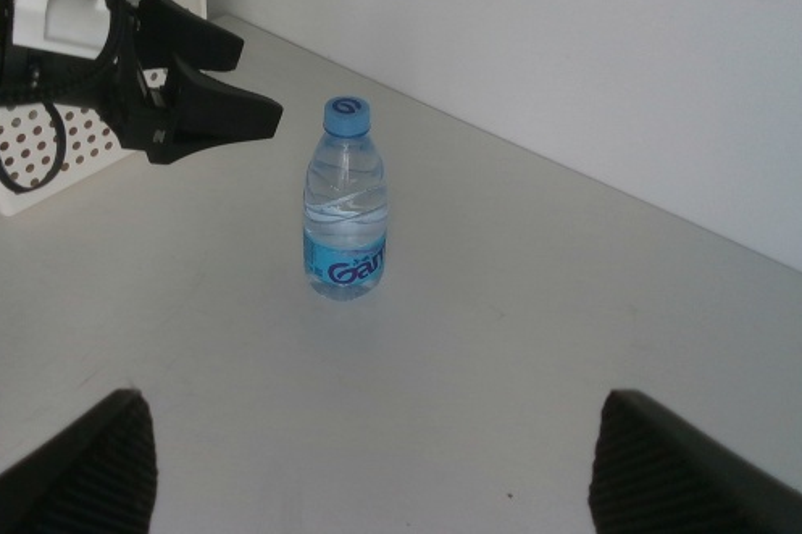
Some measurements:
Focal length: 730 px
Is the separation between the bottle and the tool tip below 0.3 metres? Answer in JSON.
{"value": false}

